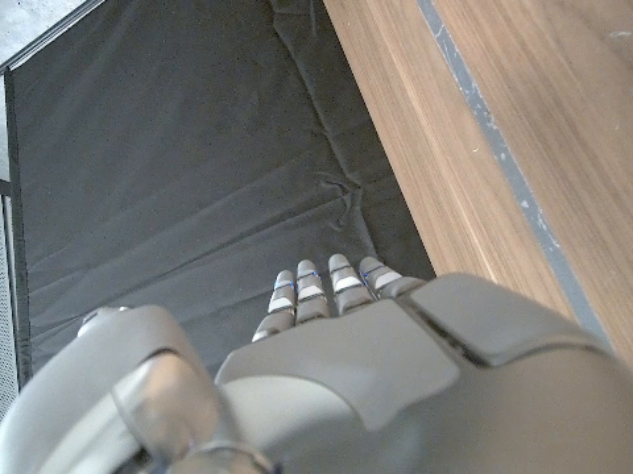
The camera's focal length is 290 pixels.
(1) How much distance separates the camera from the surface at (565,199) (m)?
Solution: Approximately 0.216 meters.
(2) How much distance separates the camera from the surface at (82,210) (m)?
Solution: Approximately 0.604 meters.
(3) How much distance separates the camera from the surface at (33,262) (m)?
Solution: Approximately 0.593 meters.
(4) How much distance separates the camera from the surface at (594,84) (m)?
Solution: Approximately 0.175 meters.
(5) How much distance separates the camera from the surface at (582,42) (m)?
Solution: Approximately 0.173 meters.
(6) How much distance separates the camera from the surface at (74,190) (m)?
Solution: Approximately 0.619 meters.
